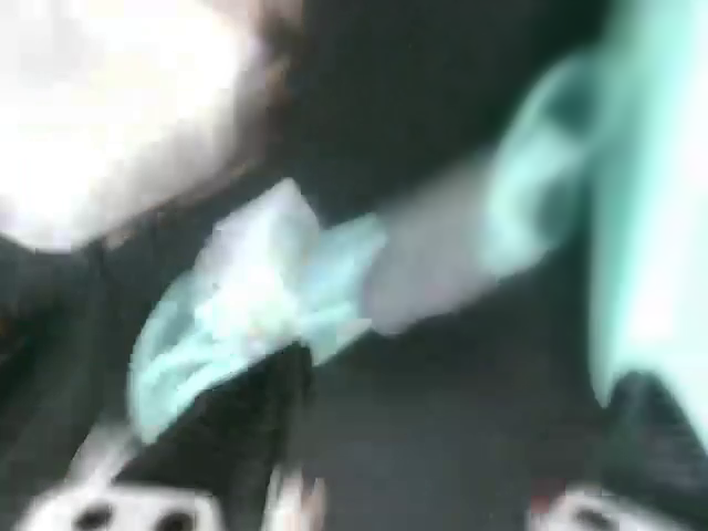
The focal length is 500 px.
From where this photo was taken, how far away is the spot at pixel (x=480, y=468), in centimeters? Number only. 21.2
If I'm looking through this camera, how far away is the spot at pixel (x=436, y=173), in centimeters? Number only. 12.2
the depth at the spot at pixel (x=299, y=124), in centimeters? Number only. 11.9
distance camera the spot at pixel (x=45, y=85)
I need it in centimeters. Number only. 10.7
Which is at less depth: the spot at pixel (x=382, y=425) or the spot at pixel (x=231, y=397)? spot at pixel (x=231, y=397)
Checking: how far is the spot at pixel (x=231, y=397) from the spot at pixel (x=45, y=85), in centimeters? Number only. 7.7
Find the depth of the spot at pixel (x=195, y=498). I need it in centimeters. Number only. 7.5
